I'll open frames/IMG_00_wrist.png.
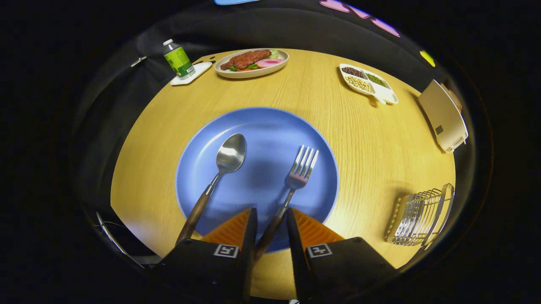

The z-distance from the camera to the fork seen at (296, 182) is 0.162 m.
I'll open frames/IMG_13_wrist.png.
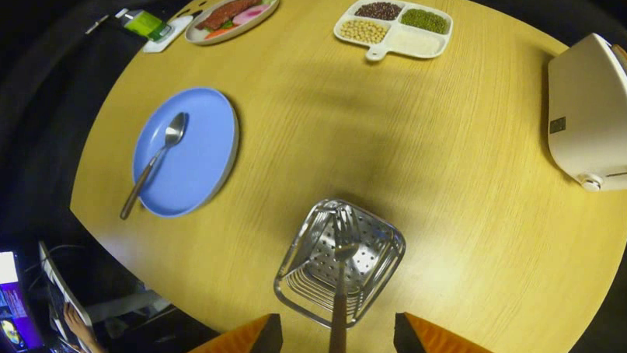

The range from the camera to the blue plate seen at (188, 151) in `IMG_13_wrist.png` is 0.339 m.
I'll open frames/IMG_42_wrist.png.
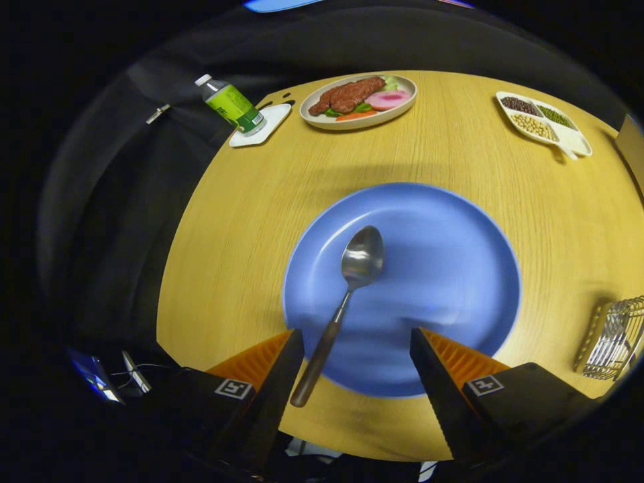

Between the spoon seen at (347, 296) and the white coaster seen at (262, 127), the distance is 0.422 m.
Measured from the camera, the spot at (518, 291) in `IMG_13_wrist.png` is 0.189 m away.
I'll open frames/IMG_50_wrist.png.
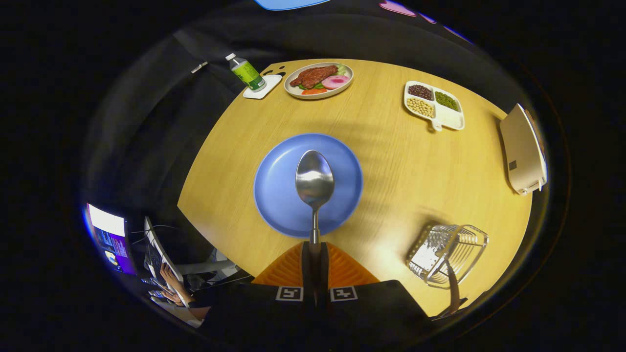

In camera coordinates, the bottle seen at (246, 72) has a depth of 0.350 m.
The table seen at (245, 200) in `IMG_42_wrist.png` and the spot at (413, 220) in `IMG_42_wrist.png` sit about 0.239 m from each other.
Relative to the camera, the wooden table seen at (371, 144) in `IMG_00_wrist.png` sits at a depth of 0.182 m.
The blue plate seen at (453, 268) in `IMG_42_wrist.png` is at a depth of 0.156 m.
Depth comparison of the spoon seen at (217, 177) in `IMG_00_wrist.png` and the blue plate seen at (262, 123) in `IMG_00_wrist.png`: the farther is the blue plate.
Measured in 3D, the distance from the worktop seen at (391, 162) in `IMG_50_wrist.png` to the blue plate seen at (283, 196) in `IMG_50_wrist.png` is 0.211 m.
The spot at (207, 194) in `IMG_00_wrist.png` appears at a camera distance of 0.142 m.
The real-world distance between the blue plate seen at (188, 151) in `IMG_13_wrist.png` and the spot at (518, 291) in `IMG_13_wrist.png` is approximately 0.476 m.
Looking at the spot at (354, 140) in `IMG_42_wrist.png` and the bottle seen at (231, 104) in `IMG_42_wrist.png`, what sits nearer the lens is the spot at (354, 140) in `IMG_42_wrist.png`.
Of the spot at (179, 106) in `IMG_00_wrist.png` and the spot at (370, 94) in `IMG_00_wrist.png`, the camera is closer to the spot at (370, 94) in `IMG_00_wrist.png`.
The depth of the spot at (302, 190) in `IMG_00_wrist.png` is 0.160 m.
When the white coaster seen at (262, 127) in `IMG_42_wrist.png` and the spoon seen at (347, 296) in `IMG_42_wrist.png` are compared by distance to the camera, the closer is the spoon.
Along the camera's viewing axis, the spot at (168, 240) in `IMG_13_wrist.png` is 0.331 m out.
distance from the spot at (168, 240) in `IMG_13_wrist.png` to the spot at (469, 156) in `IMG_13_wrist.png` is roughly 0.420 m
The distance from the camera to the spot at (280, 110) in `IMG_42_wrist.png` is 0.407 m.
